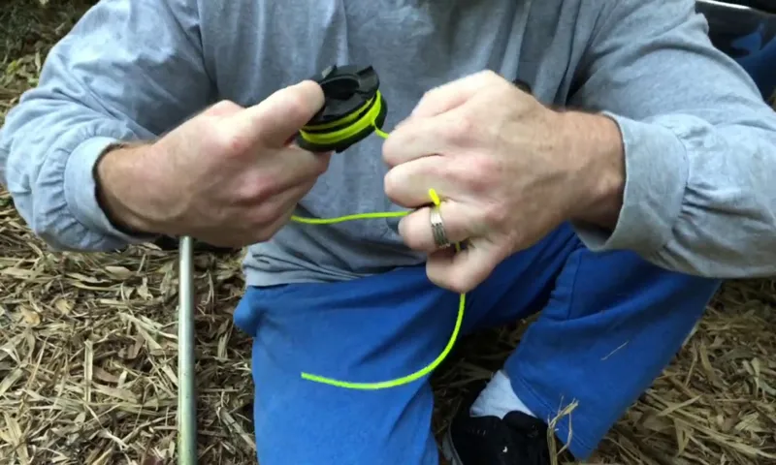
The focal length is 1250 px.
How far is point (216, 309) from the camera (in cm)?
141.5
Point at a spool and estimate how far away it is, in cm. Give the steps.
Location: (344, 109)
Edges: (314, 151), (373, 69)
Size in pixels = sqrt((373 - 314)**2 + (151 - 69)**2) = 101 px
Real size ~ 7.0 cm
Distance from the camera = focal length * real size / size in pixels = 1250 * 7.0 / 101 = 86.6 cm
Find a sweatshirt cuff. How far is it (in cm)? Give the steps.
Location: (645, 190)
Edges: (627, 249), (665, 120)
Size in pixels = sqrt((665 - 627)**2 + (249 - 120)**2) = 134 px
Real size ~ 10.0 cm
Distance from the camera = focal length * real size / size in pixels = 1250 * 10.0 / 134 = 93.3 cm
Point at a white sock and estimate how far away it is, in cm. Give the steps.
Location: (498, 399)
Edges: (471, 405), (516, 396)
Size in pixels = sqrt((516 - 471)**2 + (405 - 396)**2) = 46 px
Real size ~ 4.5 cm
Distance from the camera = focal length * real size / size in pixels = 1250 * 4.5 / 46 = 122.3 cm
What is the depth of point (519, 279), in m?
1.216
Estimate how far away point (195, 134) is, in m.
0.870
